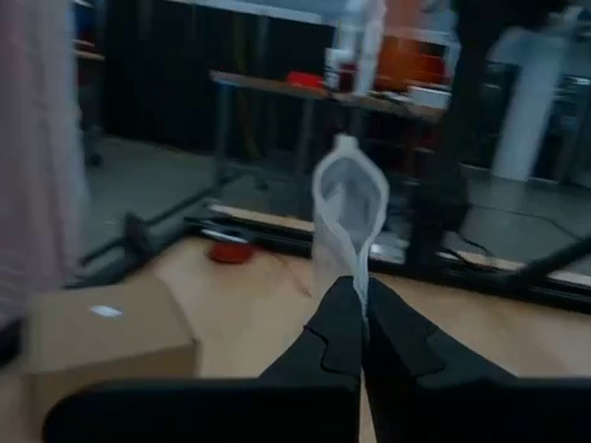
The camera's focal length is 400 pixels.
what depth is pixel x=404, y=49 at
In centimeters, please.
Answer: 332.4cm
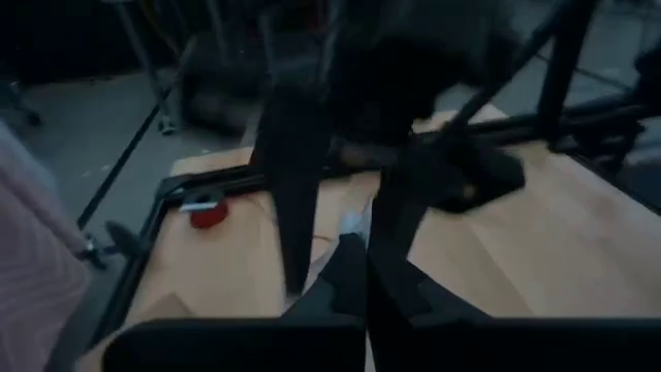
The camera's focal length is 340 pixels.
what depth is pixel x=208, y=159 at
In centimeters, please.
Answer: 70.3cm
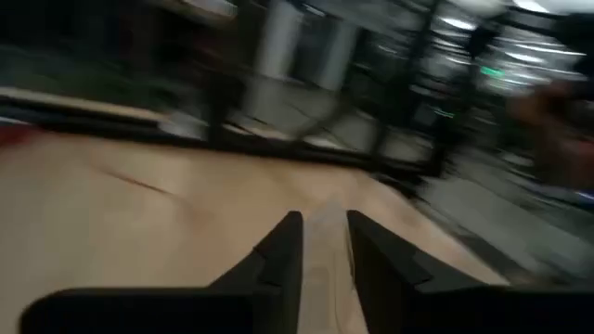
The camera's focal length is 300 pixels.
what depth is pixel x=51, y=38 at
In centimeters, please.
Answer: 249.8cm
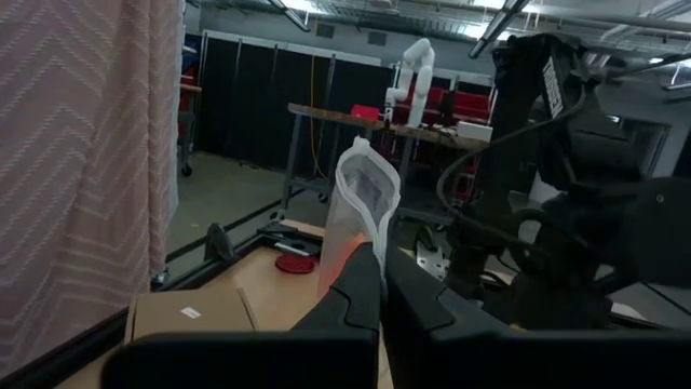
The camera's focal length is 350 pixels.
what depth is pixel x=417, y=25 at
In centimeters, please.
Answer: 468.9cm
